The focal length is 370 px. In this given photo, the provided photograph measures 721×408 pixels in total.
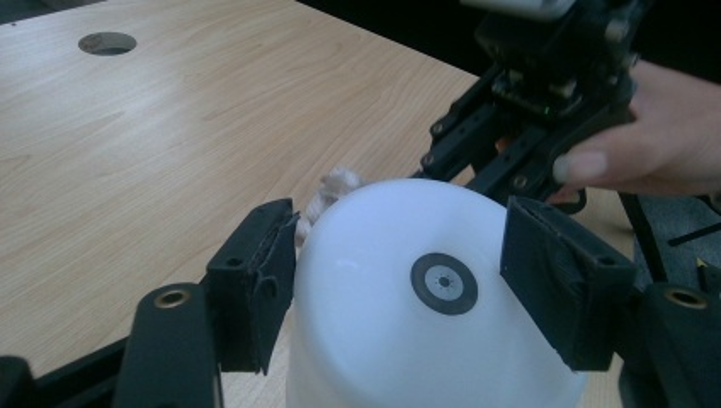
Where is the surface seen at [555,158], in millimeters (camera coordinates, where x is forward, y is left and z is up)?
(168, -89, 21)

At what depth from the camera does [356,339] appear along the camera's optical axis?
0.077 meters

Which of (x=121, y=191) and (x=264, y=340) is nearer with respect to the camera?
(x=264, y=340)

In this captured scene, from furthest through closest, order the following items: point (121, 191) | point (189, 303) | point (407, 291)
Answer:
point (121, 191) > point (407, 291) > point (189, 303)

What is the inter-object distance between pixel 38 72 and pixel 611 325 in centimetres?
43.1

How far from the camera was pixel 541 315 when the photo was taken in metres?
0.078

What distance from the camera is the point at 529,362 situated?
0.078 meters

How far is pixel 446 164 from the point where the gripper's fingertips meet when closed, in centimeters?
9.6

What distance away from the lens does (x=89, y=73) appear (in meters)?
0.327

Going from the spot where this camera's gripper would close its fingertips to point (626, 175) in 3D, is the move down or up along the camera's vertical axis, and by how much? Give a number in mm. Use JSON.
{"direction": "up", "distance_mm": 20}

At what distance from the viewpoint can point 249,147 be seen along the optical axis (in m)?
0.301

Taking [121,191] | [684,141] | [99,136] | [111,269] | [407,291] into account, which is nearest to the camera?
[407,291]

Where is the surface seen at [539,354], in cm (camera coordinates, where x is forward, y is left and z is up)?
(7.9, -3.9, -3.2)

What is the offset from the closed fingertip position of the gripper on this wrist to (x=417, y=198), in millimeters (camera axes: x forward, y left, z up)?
(-8, -7, 9)

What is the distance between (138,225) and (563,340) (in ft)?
0.804

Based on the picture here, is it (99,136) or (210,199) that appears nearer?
(210,199)

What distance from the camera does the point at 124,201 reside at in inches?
9.66

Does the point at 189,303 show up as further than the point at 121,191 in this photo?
No

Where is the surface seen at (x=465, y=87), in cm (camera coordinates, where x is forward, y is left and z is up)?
(42.8, -12.1, 13.6)

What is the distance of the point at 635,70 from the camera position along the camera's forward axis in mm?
184

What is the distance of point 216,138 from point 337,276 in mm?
253

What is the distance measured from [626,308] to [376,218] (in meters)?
0.056

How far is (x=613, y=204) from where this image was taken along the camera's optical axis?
0.332 m

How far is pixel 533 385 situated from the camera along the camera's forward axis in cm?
7.5

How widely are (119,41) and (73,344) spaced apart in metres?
0.315

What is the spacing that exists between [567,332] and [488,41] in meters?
0.140

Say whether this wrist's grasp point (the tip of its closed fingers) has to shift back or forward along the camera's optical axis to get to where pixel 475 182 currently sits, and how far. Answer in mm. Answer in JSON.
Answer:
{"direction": "forward", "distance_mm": 63}
